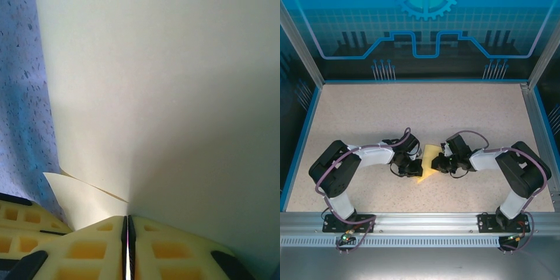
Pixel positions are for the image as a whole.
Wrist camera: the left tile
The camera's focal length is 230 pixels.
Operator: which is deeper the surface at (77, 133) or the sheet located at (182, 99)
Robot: The surface at (77, 133)
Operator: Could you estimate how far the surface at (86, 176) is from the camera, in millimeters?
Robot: 106 mm
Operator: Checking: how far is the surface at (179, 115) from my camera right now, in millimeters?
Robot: 64 mm
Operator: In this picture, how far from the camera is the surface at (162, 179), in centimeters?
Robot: 7.4 cm
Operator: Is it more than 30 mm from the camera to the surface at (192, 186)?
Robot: Yes
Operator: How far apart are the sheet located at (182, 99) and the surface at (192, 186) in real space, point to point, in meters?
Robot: 0.025 m
